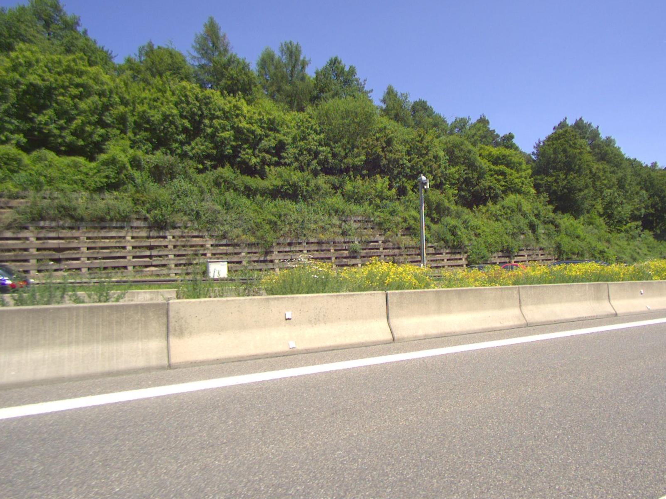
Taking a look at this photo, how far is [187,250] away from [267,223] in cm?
603

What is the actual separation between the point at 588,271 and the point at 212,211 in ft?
76.7

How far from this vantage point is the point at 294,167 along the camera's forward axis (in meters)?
38.5

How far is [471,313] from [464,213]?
3508cm

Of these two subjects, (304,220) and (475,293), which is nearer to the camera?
(475,293)

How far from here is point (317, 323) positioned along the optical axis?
637 centimetres

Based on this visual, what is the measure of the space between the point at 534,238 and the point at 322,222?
26.8m

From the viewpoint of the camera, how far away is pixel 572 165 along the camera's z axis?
5716cm

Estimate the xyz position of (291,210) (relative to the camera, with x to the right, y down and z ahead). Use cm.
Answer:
(-320, -288, 3184)

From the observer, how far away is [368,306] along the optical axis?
6.82m

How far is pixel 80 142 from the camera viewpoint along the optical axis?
2989 cm

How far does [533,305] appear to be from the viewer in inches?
353

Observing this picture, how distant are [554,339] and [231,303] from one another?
17.9ft

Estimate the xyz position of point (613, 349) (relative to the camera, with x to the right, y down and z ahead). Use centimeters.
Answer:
(443, 152, 638)

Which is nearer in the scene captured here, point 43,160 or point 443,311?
point 443,311

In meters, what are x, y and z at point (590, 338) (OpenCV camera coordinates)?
(4.46, 1.49, 7.00)

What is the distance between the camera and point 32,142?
30523mm

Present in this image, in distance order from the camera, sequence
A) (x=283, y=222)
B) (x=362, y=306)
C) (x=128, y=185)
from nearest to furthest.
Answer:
(x=362, y=306), (x=128, y=185), (x=283, y=222)

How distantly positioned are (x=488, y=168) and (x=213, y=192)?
4020 cm

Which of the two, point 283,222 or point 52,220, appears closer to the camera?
point 52,220

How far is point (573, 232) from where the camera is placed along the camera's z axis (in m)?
49.8

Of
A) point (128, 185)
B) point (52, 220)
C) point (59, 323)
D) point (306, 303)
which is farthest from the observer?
point (128, 185)

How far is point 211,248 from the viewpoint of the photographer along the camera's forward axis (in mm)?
28160
